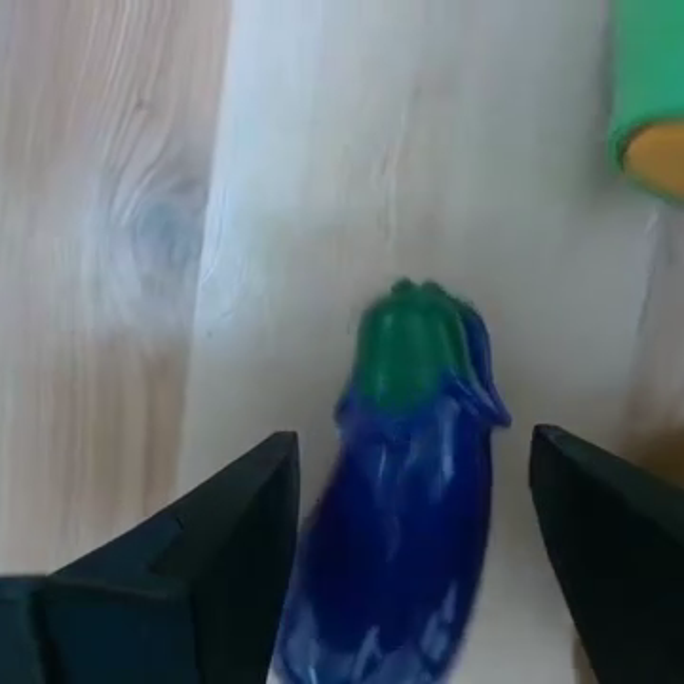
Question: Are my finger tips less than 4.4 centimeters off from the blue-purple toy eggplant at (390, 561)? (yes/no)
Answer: Yes

